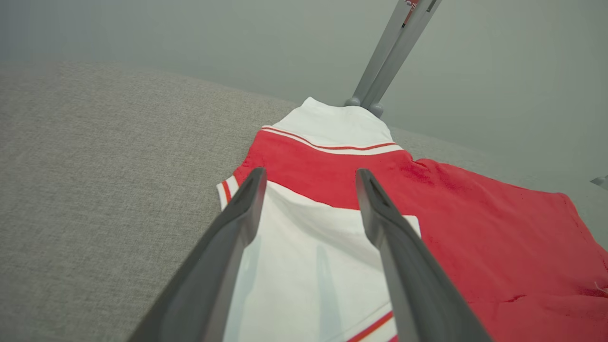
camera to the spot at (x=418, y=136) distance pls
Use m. 0.346
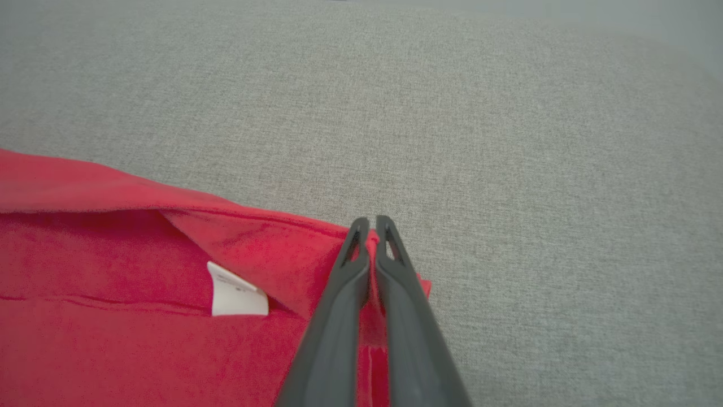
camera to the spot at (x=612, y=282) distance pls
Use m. 0.157
